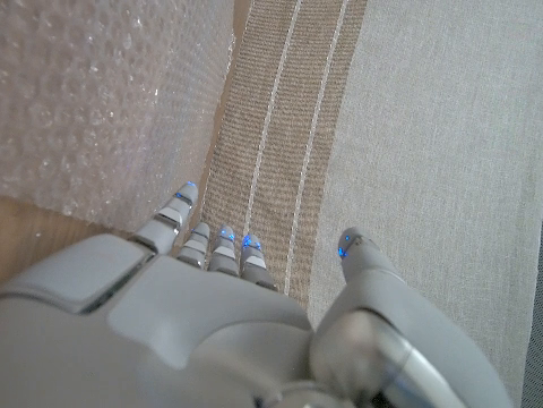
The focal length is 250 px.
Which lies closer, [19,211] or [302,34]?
[19,211]

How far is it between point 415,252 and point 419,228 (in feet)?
0.172

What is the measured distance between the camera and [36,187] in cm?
10.0

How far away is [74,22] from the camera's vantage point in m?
0.102

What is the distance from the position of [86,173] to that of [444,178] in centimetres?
72.9

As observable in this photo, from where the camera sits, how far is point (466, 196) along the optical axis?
2.143 ft

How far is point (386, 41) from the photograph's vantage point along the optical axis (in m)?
0.665

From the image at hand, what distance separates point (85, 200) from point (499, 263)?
2.746ft

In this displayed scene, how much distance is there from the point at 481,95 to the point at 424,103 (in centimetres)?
15.2

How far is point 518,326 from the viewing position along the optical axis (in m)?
0.641

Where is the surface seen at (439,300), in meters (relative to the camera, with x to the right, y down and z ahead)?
(0.385, 0.209, 0.617)

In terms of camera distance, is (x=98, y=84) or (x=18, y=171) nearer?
(x=18, y=171)

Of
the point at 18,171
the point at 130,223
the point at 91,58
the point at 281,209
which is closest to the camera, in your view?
the point at 18,171

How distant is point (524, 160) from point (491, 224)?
0.581ft

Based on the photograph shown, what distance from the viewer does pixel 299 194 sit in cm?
58.5

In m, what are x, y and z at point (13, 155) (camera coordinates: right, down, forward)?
(-0.098, -0.017, 0.087)

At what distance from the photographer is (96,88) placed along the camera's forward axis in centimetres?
12.3

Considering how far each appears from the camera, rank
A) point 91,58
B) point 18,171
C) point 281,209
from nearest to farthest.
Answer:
point 18,171, point 91,58, point 281,209

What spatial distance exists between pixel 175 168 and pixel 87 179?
5.99 inches

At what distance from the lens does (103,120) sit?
13.4cm

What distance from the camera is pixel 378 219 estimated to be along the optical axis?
61.0 cm

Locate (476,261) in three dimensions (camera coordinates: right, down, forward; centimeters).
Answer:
(48.2, 12.7, 64.2)

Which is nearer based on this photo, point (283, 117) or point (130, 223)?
point (130, 223)
